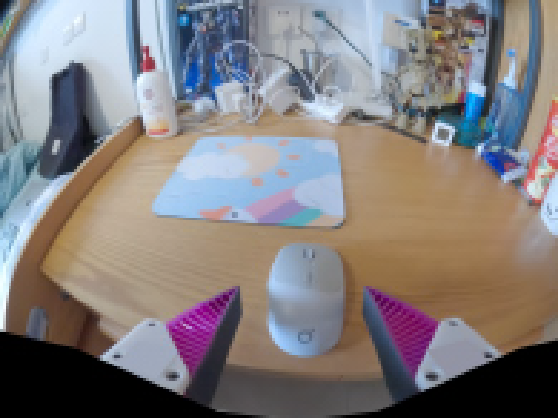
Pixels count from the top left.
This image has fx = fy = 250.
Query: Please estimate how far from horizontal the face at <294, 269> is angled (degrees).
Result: 11
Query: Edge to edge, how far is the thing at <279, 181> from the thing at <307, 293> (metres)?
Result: 0.055
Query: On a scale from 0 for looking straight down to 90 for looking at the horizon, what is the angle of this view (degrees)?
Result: 47
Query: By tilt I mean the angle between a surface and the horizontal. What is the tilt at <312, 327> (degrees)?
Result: 40
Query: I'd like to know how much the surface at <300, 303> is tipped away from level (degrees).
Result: 12
